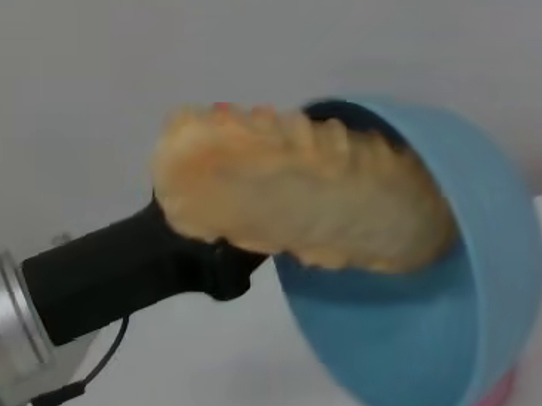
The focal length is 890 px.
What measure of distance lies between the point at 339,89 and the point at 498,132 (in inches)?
4.29

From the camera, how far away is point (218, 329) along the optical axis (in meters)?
0.756

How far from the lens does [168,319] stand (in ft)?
2.774

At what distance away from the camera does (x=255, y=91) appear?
63.2 centimetres

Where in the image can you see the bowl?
(418, 337)

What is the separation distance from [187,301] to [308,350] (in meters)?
0.238

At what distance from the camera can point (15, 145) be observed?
796 mm

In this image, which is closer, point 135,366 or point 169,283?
point 169,283

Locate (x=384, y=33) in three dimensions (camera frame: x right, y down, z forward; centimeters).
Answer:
(7.0, -10.5, 54.8)

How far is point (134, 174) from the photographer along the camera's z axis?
775 millimetres

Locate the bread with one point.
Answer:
[299,196]

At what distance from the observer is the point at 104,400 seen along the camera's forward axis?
2.708ft

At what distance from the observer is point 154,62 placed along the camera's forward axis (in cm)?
64.7

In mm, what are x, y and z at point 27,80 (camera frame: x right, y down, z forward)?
(-191, -96, 715)

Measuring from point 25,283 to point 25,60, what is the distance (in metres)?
0.330

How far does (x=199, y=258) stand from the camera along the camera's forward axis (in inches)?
16.13

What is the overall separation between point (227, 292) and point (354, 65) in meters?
0.219

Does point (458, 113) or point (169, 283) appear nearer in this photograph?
point (169, 283)

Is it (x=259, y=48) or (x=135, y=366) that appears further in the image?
(x=135, y=366)
